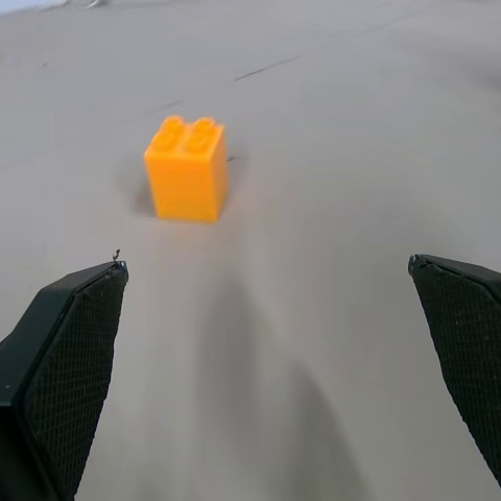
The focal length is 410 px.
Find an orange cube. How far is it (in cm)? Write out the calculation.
Location: (187, 170)
Opposite edges: (186, 121), (186, 220)
Apparent span = 220 - 121 = 99 px
True span ≈ 4.9 cm
Distance from the camera = focal length * true span / apparent span = 410 * 4.9 / 99 = 20.3 cm
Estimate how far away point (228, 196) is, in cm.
22.8
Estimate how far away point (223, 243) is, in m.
0.201
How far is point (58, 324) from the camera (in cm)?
6.8
